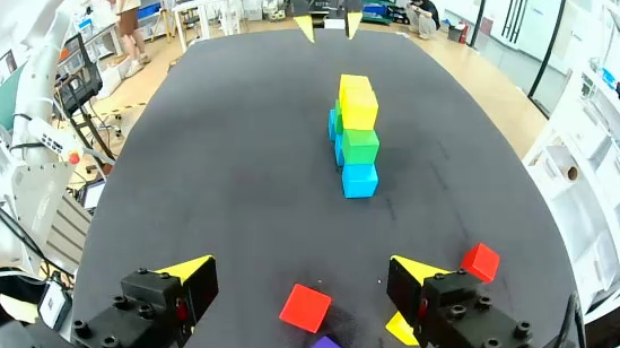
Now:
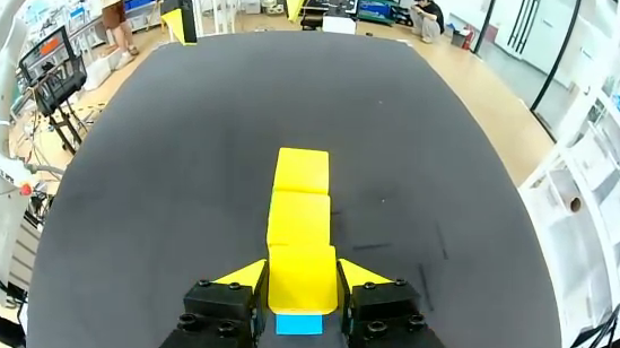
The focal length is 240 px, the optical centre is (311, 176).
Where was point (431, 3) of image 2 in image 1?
[426, 1]
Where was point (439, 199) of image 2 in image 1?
[438, 128]
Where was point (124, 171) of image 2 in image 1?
[200, 119]
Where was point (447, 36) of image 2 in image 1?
[443, 32]
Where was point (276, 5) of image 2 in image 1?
[277, 11]
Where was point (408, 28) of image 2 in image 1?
[405, 26]
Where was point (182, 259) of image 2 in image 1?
[267, 162]
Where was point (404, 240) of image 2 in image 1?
[418, 147]
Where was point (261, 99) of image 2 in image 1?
[303, 73]
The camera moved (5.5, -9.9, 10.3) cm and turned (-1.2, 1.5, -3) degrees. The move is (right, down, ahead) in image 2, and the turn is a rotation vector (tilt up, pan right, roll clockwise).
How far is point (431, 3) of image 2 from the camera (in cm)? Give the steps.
Match in image 1: (426, 1)
Lens distortion: too large to triangulate
Depth by eye ≈ 250.1 cm
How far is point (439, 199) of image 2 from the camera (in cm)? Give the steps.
Match in image 1: (438, 128)
Lens distortion: too large to triangulate
Depth by eye ≈ 23.9 cm
